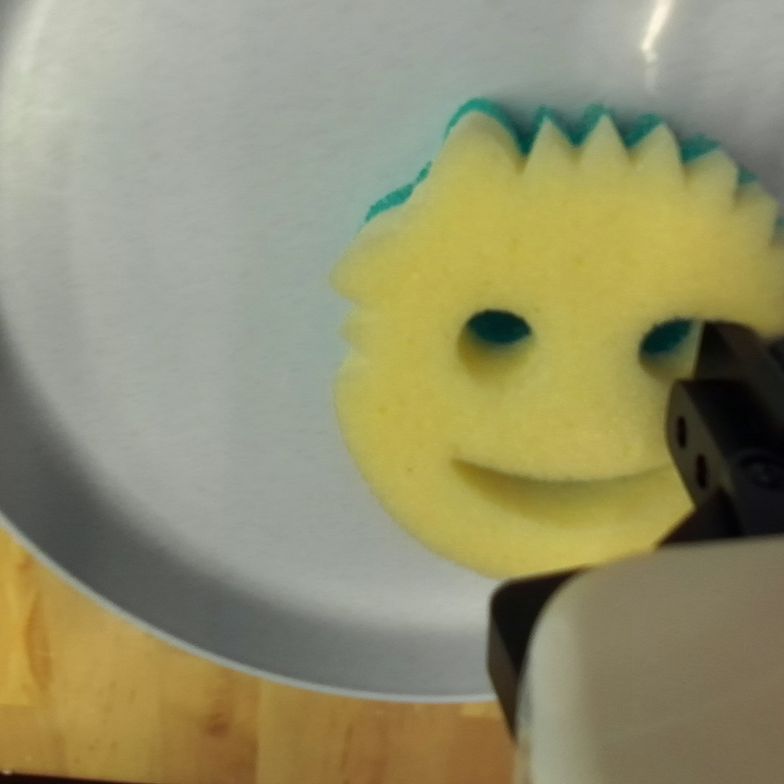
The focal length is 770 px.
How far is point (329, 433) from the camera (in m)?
0.207
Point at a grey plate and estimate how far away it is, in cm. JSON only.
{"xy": [119, 162], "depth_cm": 17.0}
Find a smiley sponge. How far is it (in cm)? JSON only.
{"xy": [535, 271], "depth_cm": 14.3}
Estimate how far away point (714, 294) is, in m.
0.143
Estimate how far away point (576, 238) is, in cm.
14.0
